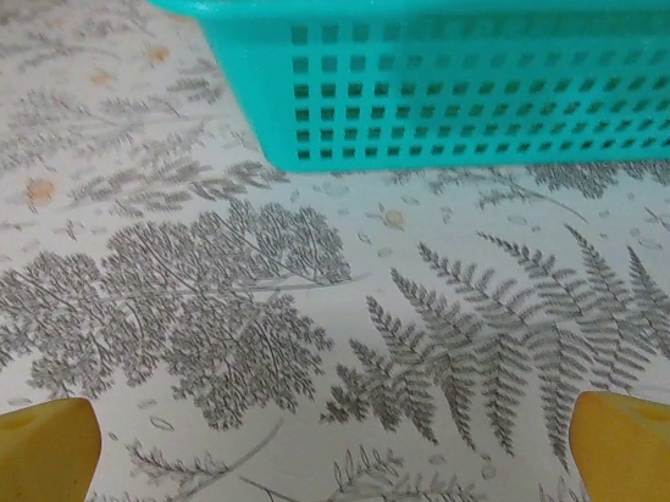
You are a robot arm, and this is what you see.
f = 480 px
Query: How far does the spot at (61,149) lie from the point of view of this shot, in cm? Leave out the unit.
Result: 25.2
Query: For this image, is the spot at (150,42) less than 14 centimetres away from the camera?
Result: no
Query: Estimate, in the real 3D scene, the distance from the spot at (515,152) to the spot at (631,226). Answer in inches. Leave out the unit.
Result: 2.5
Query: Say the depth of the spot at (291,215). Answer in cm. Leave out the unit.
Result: 22.7
